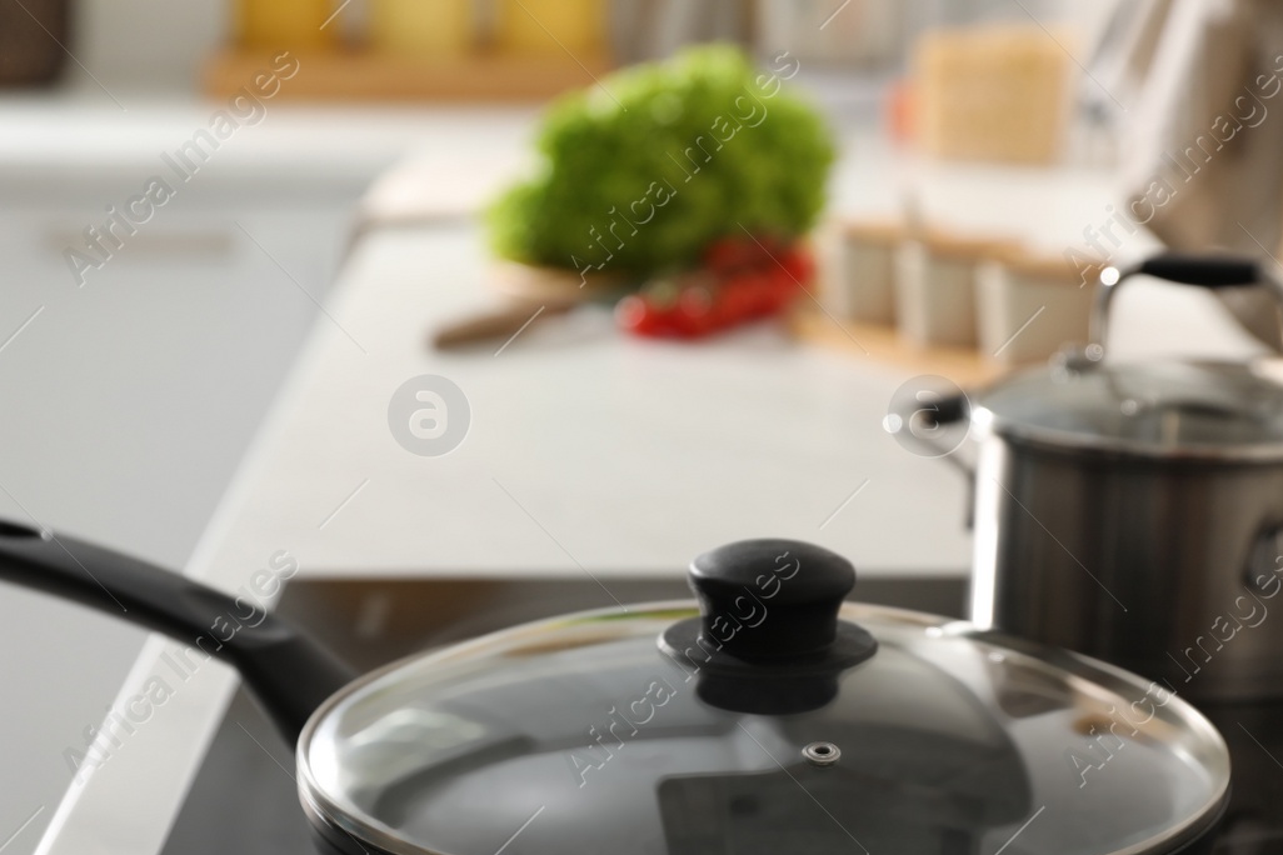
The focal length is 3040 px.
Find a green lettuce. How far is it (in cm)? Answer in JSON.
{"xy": [667, 166], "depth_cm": 213.4}
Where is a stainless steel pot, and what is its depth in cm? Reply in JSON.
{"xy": [1203, 506], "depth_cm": 120.3}
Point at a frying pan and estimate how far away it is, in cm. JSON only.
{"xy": [709, 793], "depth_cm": 90.8}
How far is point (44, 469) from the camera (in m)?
2.78
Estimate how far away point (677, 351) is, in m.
1.99
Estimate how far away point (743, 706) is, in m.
0.94
